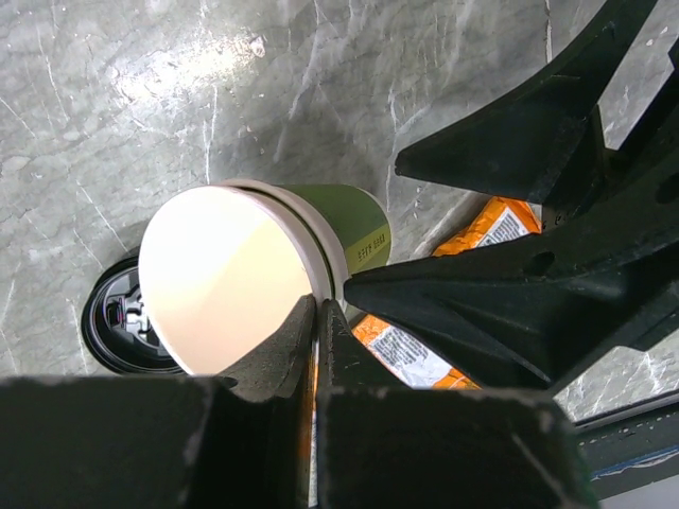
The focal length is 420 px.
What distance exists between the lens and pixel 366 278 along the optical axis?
15.4 centimetres

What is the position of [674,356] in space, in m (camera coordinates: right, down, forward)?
(0.341, 0.101, 0.417)

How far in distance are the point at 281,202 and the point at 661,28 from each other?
0.290 m

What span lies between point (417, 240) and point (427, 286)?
0.601 feet

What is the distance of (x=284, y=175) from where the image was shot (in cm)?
28.2

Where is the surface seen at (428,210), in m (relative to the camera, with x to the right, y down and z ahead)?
(0.067, -0.035, 0.308)

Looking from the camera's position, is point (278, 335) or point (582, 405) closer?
point (278, 335)

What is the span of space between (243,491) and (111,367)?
278 mm

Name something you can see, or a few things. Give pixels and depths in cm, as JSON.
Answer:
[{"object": "tilted lidless green cup", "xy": [228, 281], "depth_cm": 19.0}]

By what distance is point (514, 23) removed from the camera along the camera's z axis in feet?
0.846

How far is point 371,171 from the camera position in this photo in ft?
0.947

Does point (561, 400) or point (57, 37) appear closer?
point (57, 37)

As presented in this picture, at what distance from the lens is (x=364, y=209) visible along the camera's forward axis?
0.208 metres

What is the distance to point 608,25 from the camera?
152mm

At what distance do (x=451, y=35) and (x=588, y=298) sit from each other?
0.207 meters

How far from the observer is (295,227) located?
14.8cm

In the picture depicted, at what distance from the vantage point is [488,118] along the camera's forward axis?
18.9 centimetres

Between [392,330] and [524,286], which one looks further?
[392,330]
